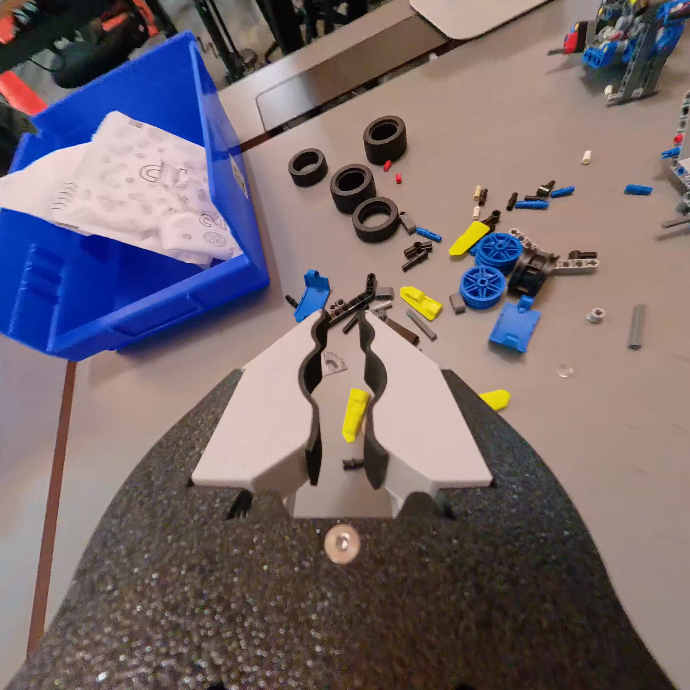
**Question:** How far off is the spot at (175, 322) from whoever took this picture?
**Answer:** 26.4 cm

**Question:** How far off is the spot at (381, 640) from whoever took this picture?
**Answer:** 4.0 cm

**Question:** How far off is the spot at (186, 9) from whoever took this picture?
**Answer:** 255.2 cm

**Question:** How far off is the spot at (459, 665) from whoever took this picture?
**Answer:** 3.8 cm

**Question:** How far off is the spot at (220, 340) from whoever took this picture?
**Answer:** 27.6 cm

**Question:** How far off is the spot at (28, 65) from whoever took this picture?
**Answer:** 268.3 cm

